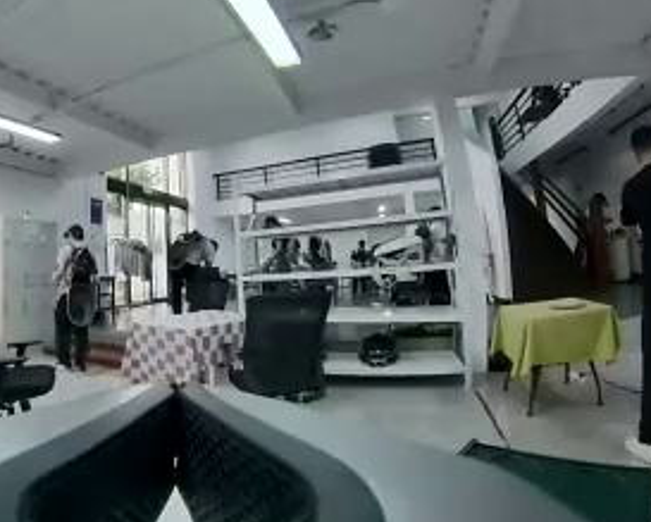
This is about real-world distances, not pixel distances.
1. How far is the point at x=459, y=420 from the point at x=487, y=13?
I get 3.03 m.
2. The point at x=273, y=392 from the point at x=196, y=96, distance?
The distance is about 2.94 m.
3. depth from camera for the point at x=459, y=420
I'd estimate 2.51 m.
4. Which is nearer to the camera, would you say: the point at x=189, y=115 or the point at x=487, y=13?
Should be the point at x=487, y=13.
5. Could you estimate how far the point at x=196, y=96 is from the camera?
About 3.30 m.
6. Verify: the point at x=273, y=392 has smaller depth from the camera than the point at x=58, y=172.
yes
